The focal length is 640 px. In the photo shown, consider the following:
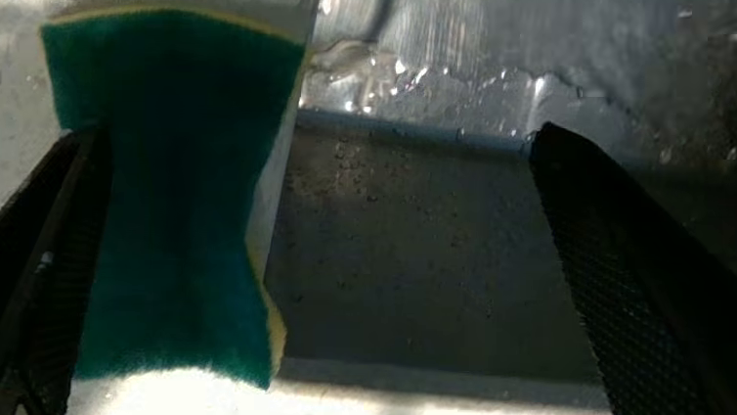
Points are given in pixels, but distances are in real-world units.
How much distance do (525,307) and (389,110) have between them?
15.9 centimetres

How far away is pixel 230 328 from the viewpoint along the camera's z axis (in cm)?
17.0

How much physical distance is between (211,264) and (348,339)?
71 mm

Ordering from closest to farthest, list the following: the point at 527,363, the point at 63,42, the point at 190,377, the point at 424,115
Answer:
the point at 63,42 → the point at 190,377 → the point at 527,363 → the point at 424,115

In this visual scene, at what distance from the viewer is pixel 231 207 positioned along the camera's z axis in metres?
0.155

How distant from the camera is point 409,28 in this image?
0.361 metres

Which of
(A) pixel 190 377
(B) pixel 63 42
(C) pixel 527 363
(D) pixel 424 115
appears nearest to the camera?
(B) pixel 63 42

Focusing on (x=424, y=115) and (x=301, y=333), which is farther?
(x=424, y=115)

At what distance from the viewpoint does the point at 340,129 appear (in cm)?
37.1

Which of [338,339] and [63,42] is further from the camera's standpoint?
[338,339]

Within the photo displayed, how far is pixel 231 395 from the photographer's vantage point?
183 mm

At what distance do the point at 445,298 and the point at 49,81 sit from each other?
167mm

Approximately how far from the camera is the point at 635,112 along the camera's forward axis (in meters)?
0.419

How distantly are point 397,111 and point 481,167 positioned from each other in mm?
58

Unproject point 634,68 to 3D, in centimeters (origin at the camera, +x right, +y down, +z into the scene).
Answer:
(15.7, -8.4, 40.6)

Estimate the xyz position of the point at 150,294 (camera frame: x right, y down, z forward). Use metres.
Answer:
(-0.058, 0.023, 0.162)

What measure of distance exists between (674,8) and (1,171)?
1.242ft

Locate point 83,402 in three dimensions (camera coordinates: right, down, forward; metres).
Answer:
(-0.080, 0.055, 0.171)

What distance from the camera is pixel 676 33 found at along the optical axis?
40.3cm

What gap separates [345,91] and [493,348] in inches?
7.36

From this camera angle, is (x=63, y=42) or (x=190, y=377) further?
(x=190, y=377)

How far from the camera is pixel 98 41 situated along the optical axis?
0.136 m

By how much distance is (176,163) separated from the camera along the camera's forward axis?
151 mm
